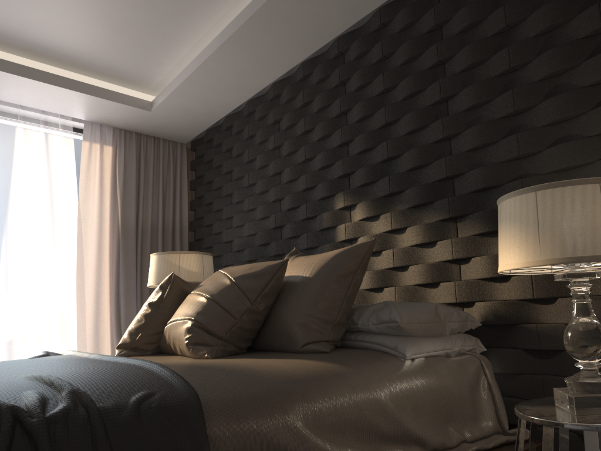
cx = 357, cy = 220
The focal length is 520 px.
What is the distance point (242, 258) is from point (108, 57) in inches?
70.1

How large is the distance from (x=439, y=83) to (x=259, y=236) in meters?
1.91

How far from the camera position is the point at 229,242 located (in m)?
4.34

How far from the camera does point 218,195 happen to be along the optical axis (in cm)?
456

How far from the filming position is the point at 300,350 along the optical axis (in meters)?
2.04

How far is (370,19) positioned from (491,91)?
1088mm

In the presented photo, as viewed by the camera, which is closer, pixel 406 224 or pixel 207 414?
pixel 207 414

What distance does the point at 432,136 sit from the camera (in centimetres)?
259

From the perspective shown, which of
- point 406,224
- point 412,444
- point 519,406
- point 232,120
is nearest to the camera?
point 519,406

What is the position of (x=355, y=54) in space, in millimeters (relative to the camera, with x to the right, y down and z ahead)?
(-7, -996, 3108)

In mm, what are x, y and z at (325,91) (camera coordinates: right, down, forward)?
(-205, -833, 3334)

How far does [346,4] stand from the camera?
9.65ft

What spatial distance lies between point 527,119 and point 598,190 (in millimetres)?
900

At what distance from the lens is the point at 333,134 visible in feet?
10.7

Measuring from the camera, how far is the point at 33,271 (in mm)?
4024

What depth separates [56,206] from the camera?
4203 mm

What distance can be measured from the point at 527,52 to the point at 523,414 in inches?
58.5

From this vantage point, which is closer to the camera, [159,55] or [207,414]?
[207,414]

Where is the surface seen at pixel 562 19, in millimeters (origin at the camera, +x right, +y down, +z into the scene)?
(825, -806, 2074)

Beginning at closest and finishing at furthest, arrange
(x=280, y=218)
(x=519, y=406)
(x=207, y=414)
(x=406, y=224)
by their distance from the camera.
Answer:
(x=207, y=414) → (x=519, y=406) → (x=406, y=224) → (x=280, y=218)

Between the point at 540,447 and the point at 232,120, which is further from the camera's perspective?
the point at 232,120

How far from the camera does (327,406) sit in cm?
158

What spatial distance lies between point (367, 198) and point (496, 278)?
3.21 ft
